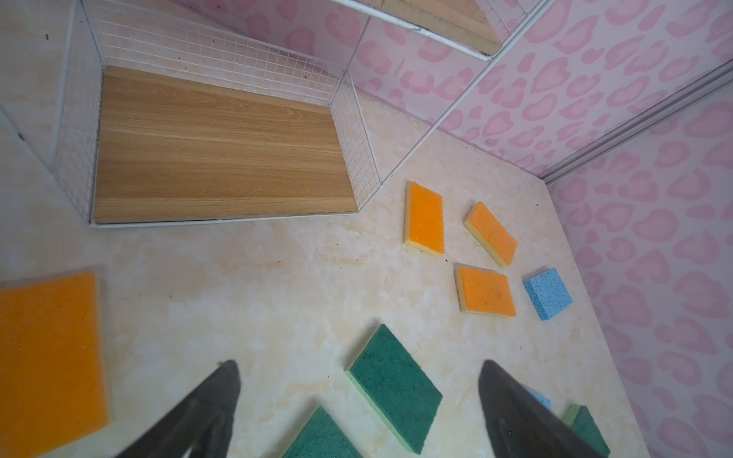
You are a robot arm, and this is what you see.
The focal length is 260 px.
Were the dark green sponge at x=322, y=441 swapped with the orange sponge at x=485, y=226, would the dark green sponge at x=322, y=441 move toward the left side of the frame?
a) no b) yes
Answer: a)
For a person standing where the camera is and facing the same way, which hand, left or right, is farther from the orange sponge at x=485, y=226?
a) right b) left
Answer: b)
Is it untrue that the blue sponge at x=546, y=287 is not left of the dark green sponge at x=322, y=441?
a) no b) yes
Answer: a)
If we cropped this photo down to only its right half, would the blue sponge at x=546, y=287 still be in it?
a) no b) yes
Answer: b)
